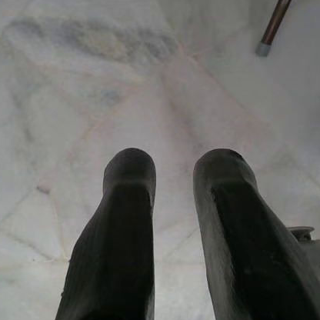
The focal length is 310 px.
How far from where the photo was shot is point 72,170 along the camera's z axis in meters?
0.625

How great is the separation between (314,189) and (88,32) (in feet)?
1.730

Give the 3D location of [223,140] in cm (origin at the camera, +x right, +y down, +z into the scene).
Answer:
(11.9, -3.7, 59.8)

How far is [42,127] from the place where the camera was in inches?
24.81

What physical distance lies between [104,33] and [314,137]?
449 mm

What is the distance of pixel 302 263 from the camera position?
0.211 ft

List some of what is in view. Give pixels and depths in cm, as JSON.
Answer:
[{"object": "table leg", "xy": [279, 9], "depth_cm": 52.0}]

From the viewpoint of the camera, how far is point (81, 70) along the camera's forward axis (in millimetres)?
618

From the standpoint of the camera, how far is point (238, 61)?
23.32 inches

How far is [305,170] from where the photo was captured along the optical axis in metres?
0.587

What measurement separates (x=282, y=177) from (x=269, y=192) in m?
0.035

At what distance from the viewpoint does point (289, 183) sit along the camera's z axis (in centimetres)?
58.9

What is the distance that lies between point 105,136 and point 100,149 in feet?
0.088

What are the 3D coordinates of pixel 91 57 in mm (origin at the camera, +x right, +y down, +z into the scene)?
(-136, -204, 616)

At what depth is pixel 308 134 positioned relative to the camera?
585mm
